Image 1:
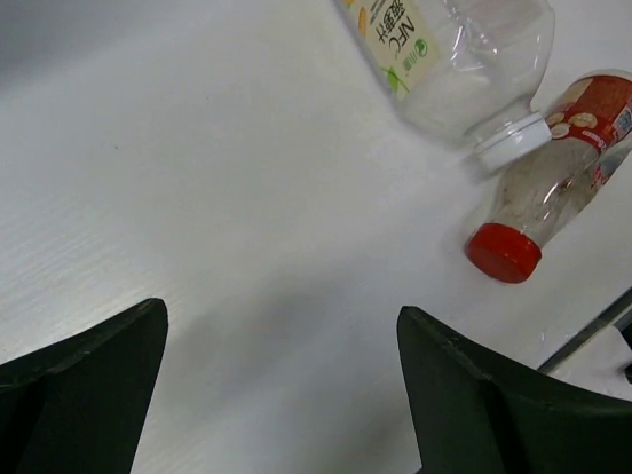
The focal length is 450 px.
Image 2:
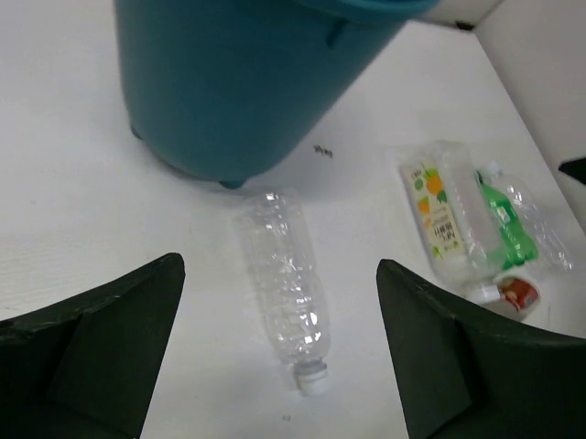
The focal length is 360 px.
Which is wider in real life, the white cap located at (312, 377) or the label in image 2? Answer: label
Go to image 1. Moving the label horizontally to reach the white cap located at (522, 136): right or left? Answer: right
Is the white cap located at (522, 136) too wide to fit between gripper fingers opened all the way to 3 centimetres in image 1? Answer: no
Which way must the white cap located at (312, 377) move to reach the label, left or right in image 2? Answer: right
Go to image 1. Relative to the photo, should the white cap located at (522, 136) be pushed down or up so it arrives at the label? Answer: up
